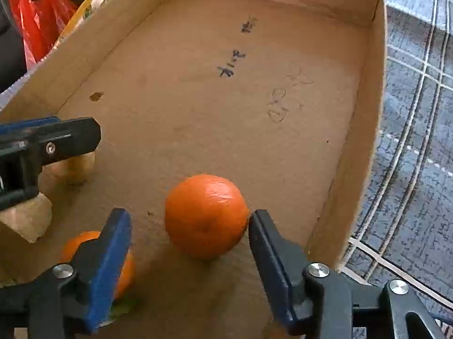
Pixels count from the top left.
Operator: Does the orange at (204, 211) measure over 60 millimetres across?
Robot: No
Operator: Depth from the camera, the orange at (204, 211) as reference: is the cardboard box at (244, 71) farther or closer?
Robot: farther
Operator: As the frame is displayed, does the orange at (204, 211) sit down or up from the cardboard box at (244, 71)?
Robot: down
